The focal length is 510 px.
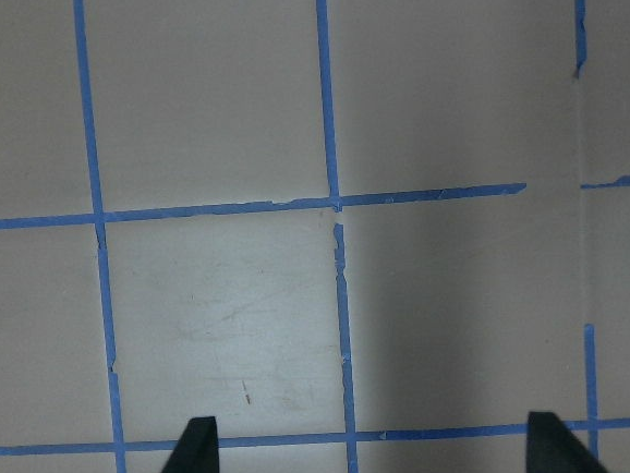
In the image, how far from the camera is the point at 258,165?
50.4 centimetres

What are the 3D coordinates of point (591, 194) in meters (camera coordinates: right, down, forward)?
(0.268, -0.041, 0.483)

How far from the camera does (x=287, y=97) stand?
49.8 centimetres

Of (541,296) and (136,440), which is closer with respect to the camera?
(541,296)

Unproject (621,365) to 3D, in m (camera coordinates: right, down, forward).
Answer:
(0.303, 0.128, 0.488)

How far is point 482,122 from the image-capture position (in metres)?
0.487

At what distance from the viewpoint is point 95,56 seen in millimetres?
509

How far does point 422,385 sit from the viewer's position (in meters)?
0.503

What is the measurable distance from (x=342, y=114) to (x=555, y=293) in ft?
0.894

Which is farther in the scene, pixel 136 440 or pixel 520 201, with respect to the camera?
pixel 136 440

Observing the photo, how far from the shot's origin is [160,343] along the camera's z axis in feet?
1.705

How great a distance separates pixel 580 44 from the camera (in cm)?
47.6

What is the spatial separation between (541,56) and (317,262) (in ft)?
0.959

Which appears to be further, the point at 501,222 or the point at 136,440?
the point at 136,440

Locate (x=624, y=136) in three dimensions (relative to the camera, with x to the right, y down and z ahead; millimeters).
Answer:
(297, -96, 478)

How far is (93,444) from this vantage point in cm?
53.1

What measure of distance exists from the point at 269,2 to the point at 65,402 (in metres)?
0.455

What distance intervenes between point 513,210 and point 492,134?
0.077m

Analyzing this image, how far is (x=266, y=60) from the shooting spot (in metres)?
0.498

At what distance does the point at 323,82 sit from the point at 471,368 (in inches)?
12.56

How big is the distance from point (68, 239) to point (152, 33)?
8.77 inches
